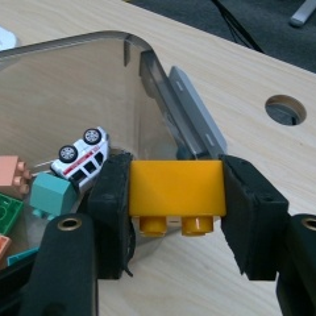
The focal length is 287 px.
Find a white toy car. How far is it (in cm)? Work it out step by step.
Pixel: (82, 153)
Endpoints: (67, 179), (101, 128)
Span in pixels = sqrt((101 - 67)**2 + (179 - 128)**2) = 61 px
Actual span ~ 5.6 cm
Depth = focal length * actual span / span in pixels = 287 * 5.6 / 61 = 26.3 cm
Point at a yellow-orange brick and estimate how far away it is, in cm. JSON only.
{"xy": [175, 187], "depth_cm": 9.5}
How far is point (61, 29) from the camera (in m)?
0.428
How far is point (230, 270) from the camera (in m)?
0.253
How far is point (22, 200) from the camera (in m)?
0.282
